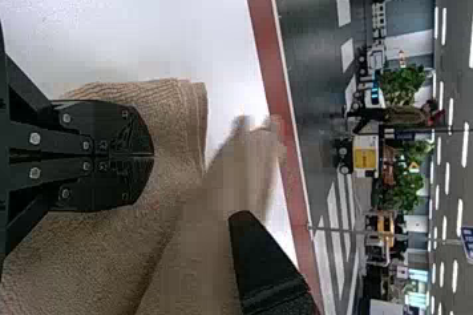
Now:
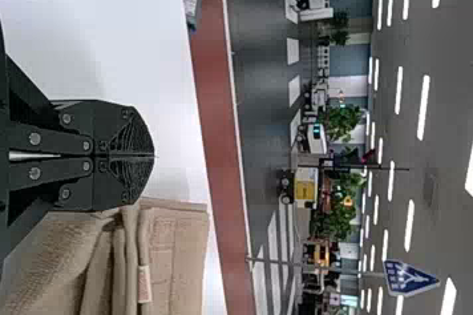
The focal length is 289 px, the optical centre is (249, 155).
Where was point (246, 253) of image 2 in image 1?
[306, 221]
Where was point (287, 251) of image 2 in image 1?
[348, 222]
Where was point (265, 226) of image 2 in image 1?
[324, 196]
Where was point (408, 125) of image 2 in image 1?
out of view
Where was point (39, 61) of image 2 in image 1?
out of view
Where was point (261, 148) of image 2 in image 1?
[315, 116]
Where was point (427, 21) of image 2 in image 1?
out of view
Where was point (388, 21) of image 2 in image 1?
out of view
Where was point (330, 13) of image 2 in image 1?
out of view
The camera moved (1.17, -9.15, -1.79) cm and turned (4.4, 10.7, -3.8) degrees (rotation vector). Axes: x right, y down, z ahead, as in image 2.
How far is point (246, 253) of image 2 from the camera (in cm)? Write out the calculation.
In image 1: (306, 221)
Lens distortion: small
Without the rotation = (306, 221) rotated by (-4.4, -10.7, 3.8) degrees = (247, 245)
Disparity in y = 245 - 253 = -8 px, too small to triangulate
Depth ≈ 357.1 cm
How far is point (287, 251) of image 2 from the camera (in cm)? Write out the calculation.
In image 1: (348, 222)
Lens distortion: small
Without the rotation = (348, 222) rotated by (-4.4, -10.7, 3.8) degrees = (287, 247)
Disparity in y = 247 - 251 = -4 px, too small to triangulate
Depth ≈ 627.1 cm
